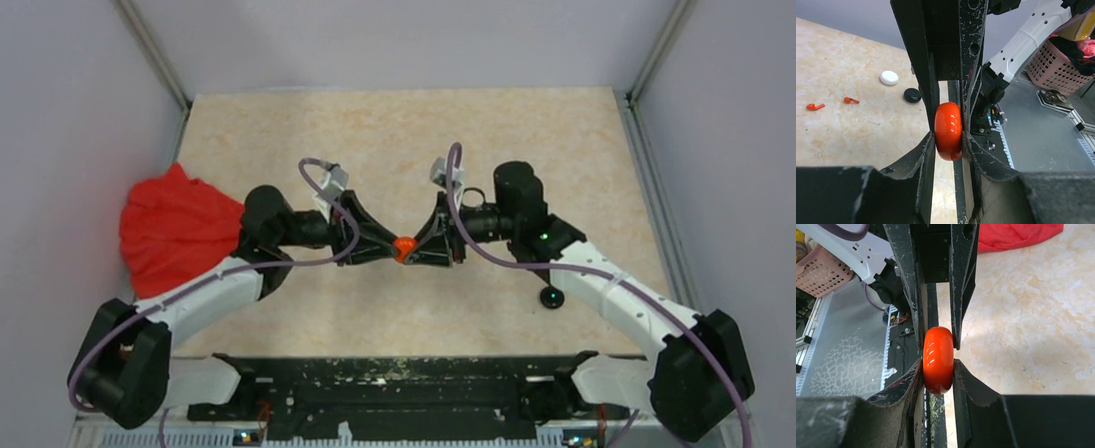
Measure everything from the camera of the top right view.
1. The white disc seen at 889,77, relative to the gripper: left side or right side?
left
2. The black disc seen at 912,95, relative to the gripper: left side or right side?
left
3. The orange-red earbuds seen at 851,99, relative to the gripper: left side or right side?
left
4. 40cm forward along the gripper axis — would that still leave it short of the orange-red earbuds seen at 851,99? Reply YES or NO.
NO
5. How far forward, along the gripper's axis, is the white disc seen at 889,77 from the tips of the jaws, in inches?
12.4in
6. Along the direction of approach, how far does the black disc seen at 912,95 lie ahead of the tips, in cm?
26.9cm
